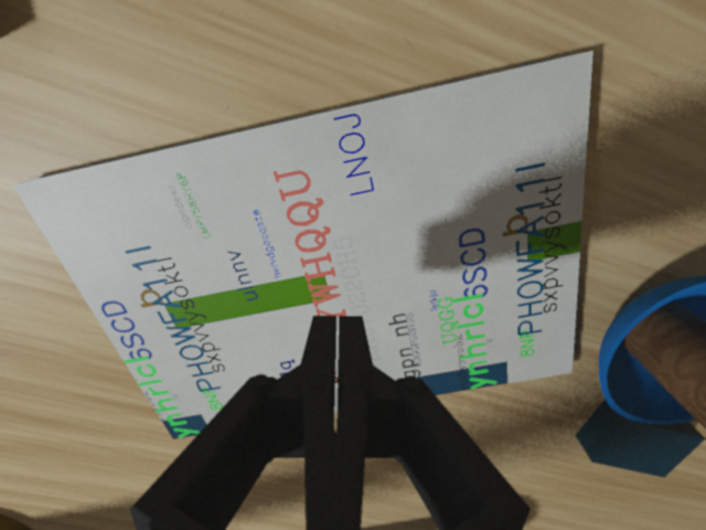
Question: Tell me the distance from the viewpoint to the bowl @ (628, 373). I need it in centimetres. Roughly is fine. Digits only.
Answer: 22

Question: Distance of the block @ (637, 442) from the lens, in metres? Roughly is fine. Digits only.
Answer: 0.23

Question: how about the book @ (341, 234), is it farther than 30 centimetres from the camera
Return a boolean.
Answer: false

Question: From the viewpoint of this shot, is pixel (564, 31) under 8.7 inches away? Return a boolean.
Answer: true

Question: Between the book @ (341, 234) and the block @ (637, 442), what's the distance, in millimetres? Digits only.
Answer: 218

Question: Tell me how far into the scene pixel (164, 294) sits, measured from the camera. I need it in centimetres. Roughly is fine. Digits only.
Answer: 19

